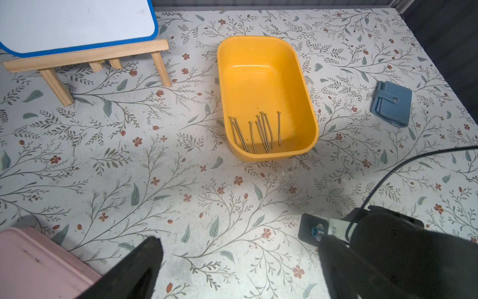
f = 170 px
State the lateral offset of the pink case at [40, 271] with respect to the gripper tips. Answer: 9.8 in to the left.
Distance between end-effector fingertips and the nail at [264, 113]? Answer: Approx. 11.6 in.
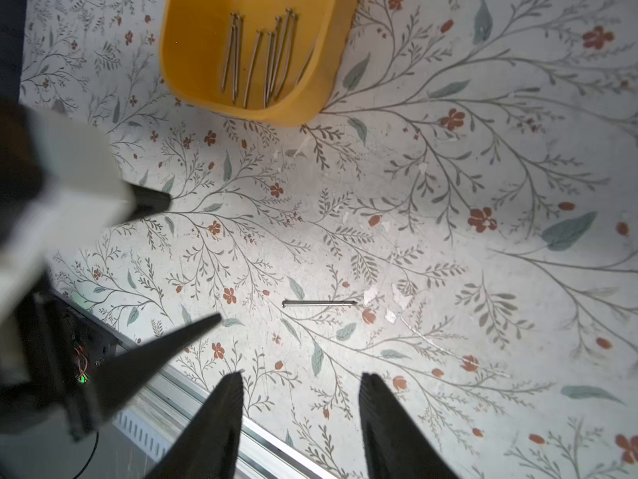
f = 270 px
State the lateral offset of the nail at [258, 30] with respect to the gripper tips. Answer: 2.0 in to the left.
